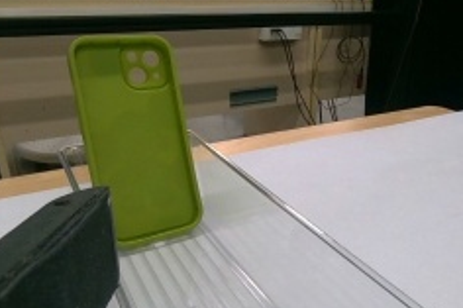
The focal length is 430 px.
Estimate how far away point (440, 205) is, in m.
0.40
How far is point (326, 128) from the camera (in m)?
0.66
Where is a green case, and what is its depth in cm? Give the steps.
Location: (124, 71)
Endpoints: (116, 37), (155, 239)
Apparent size = √((155 - 116)² + (239 - 37)²) = 206 px
Actual size ≈ 15.4 cm
Depth = focal length · actual size / apparent size = 430 · 15.4 / 206 = 32.1 cm
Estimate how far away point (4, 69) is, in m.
1.24
